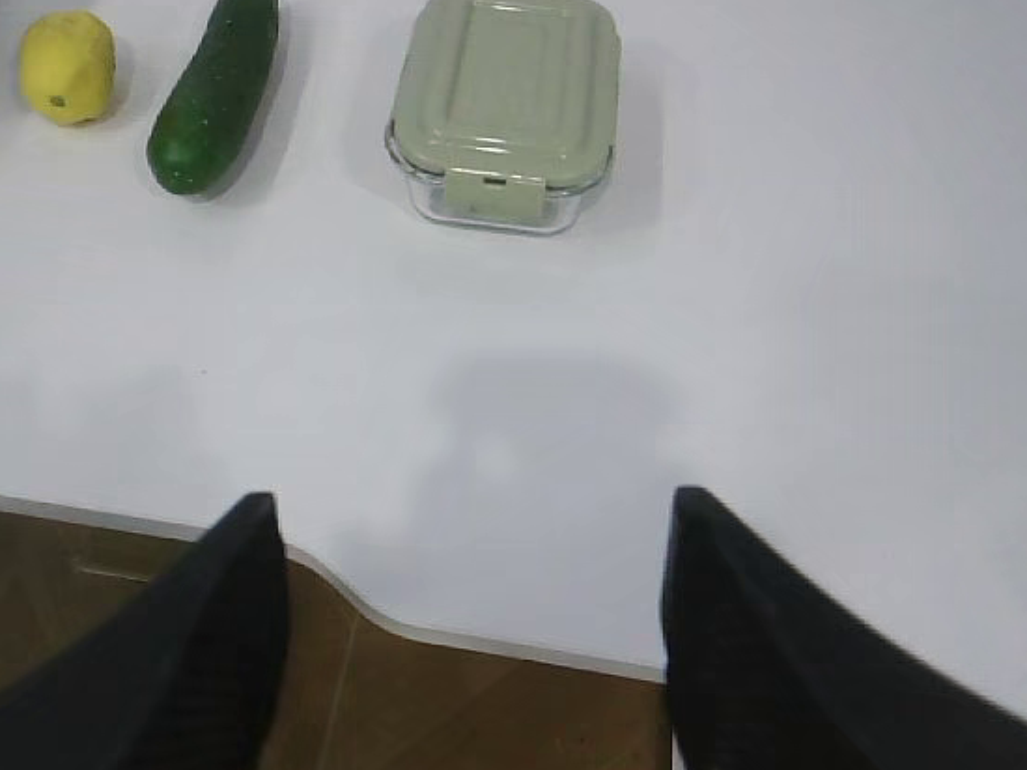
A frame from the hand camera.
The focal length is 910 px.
Suppose I mirror this picture across its horizontal axis. Would the cucumber then appear on the right or left?
A. left
B. right
=> A.
If every pixel's x were replaced by width minus x, which side would the cucumber land on, right or left?
A. left
B. right
=> B.
